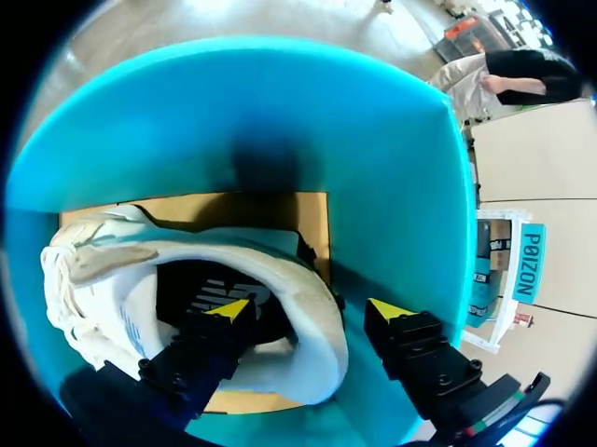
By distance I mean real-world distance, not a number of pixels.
Input: Any idea how far the spot at 318,309 is from the spot at 411,223? No need to be exact.
Output: around 2 inches
Input: Tell me how far into the scene the spot at 318,309 sits, measured from the camera. No need to be exact.
Output: around 3 inches
Input: What's the depth to the spot at 226,156? No need to be exact.
Output: around 4 inches
Input: Find the distance between the spot at 239,192 and the camera. No need to be exact.
Output: around 6 inches
Input: I'd like the distance from the camera to the spot at 326,155. No need to be exact.
Output: around 4 inches
Input: Estimate the distance that separates the spot at 226,156 and the spot at 326,155. No need to be exact.
Output: around 2 inches
Input: distance from camera to the spot at 251,252? No need to be exact.
Output: around 3 inches
